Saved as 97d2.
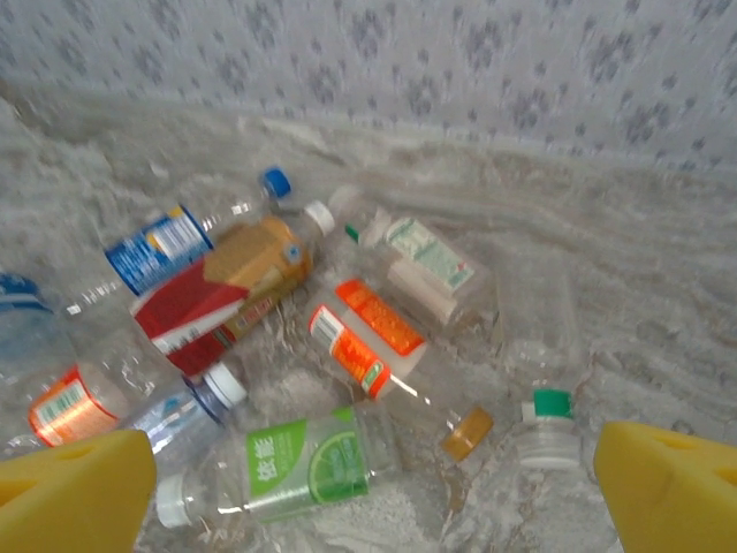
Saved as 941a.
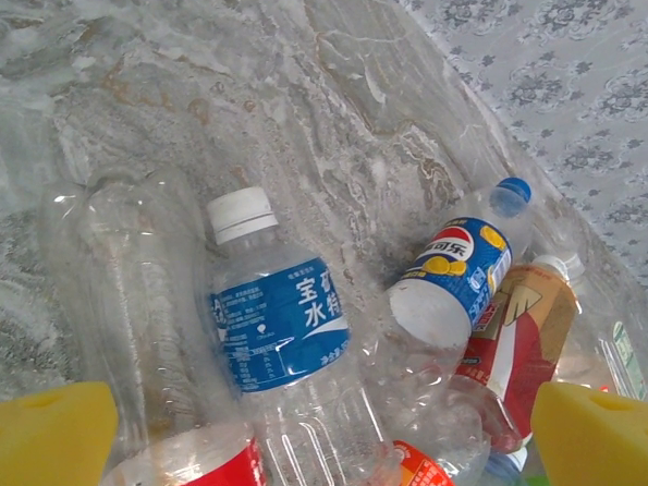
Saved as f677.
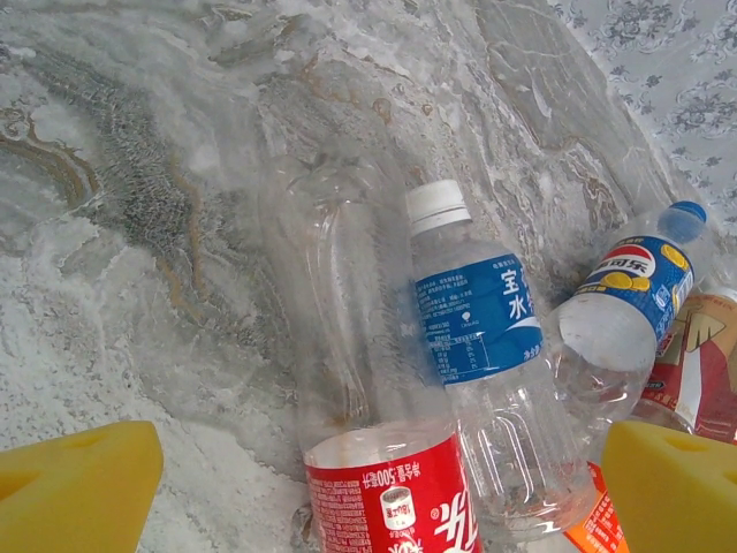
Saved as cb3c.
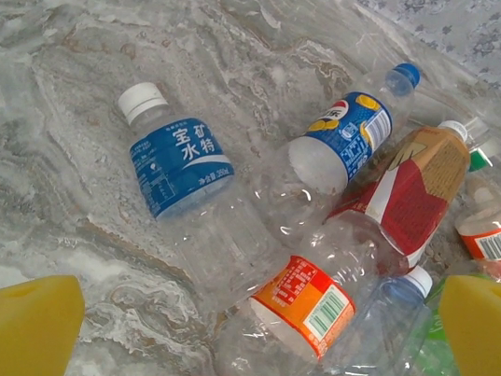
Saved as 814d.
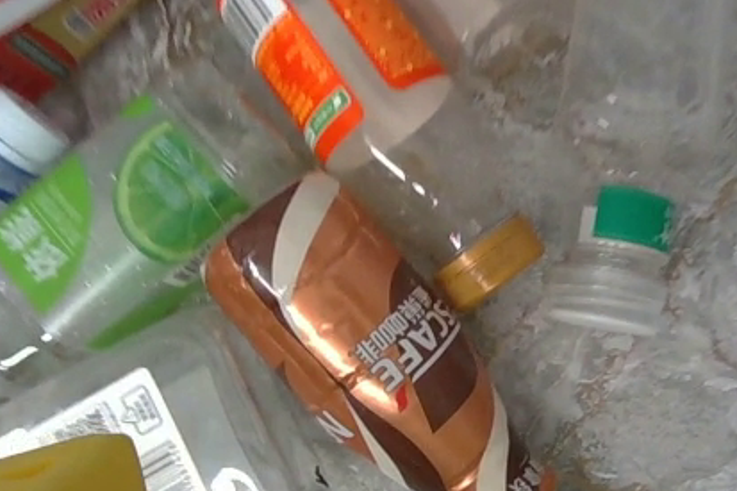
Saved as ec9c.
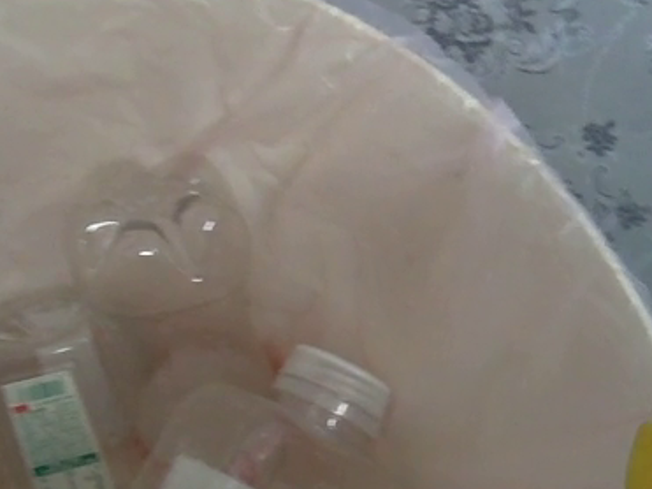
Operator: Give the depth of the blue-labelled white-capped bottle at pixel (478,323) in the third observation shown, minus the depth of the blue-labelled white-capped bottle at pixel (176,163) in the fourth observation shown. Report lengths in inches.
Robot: -1.5 in
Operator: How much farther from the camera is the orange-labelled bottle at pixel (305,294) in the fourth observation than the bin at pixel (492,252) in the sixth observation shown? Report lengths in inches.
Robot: 1.7 in
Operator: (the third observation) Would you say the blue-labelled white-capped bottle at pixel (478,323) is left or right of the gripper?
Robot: Right
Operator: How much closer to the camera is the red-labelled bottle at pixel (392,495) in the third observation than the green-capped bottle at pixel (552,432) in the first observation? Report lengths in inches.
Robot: 5.8 in
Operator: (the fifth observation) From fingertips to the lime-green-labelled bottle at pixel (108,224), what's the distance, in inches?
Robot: 7.1 in
